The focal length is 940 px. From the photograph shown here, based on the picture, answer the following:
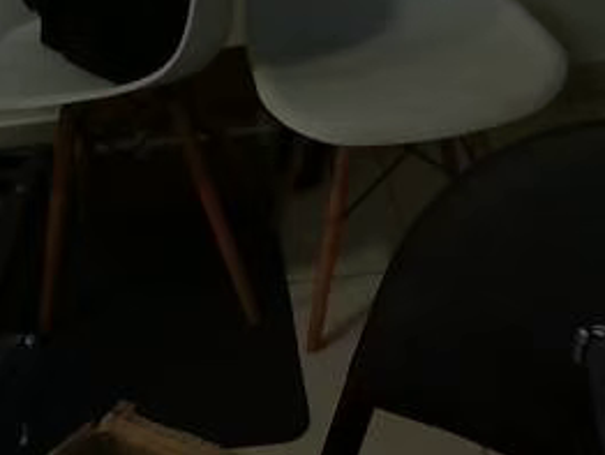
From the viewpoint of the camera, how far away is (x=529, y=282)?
0.456 metres

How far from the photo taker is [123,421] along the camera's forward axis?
497 millimetres

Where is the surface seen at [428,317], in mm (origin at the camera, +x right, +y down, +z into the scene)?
(63, 45, 484)

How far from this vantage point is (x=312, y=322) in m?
1.376

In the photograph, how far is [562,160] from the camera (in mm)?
458

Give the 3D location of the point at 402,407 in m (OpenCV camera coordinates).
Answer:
(0.051, 0.093, 0.495)

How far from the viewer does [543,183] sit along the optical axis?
46.1 centimetres

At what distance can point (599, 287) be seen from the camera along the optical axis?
1.439 ft

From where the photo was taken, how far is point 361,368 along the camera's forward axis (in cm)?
50.8

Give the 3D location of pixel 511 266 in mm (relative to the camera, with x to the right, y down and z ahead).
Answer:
(99, 19, 463)

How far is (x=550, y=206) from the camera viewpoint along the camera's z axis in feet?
1.496

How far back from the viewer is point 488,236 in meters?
0.473
